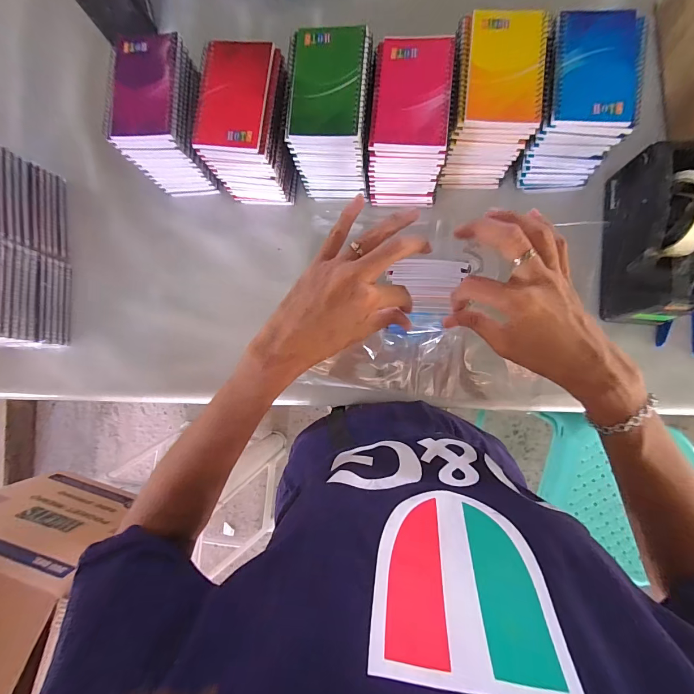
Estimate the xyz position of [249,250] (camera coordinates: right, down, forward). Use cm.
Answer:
(-14.8, -14.6, 53.4)

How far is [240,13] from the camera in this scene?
0.54m

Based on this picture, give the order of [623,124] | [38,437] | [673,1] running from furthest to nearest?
[38,437] → [673,1] → [623,124]

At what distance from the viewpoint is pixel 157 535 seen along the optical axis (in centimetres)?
29.6

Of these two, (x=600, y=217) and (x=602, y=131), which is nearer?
(x=602, y=131)

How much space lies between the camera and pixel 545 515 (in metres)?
0.25

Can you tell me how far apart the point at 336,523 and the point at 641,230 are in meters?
0.48

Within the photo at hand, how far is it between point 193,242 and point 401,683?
1.816 feet

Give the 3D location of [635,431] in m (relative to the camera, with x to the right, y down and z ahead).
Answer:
(0.214, 0.062, 0.261)

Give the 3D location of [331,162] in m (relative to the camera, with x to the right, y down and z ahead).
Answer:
(-0.019, -0.232, 0.444)

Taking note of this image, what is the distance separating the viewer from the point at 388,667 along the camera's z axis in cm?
16.5

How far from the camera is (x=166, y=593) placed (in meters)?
0.28

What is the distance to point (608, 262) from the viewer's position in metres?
0.47

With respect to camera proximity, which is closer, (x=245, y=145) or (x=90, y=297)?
(x=245, y=145)

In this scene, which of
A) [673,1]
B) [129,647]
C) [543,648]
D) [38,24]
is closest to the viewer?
[543,648]

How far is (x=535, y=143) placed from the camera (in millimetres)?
427

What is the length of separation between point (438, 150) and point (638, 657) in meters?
0.44

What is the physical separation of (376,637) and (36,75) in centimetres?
82.3

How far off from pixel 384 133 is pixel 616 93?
0.826 ft

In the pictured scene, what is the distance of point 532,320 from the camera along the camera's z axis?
10.36 inches

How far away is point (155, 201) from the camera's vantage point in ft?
1.75

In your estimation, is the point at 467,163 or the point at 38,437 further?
the point at 38,437

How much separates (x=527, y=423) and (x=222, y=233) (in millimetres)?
1144
